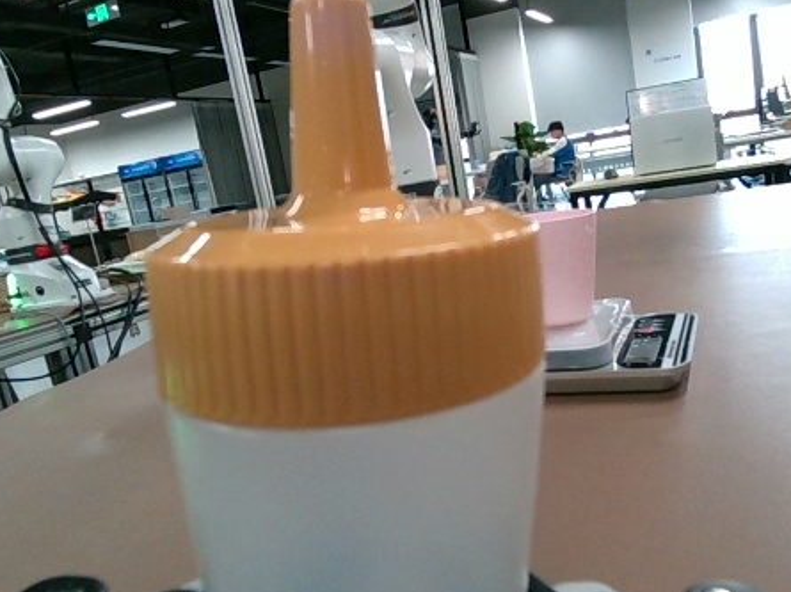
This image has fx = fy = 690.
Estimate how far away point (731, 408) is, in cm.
42.6
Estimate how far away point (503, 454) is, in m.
0.08
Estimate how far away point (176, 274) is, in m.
0.08
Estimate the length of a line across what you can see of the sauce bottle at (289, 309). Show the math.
Real span ≈ 4.7 cm
Edge pixels: (151, 309), (541, 309)
Span in pixels = 541 − 151 = 390 px
